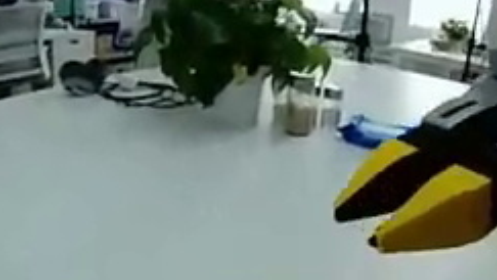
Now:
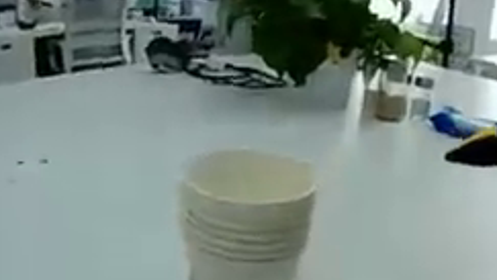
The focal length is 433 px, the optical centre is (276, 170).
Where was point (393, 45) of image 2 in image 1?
[300, 61]
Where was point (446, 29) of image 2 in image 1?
[361, 24]
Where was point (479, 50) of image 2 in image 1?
[398, 37]
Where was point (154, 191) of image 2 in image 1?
[74, 235]
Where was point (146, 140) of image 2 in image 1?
[64, 177]
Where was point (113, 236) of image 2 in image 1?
out of view
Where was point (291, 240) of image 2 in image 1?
moved
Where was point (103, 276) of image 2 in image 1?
out of view
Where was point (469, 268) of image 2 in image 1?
out of view
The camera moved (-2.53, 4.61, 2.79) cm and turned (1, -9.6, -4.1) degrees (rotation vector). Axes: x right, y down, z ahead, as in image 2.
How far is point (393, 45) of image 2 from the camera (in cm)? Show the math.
In image 1: (300, 61)
Lens distortion: too large to triangulate
Depth ≈ 77.1 cm
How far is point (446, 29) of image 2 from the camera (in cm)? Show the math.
In image 1: (361, 24)
Lens distortion: too large to triangulate
Depth ≈ 207.9 cm
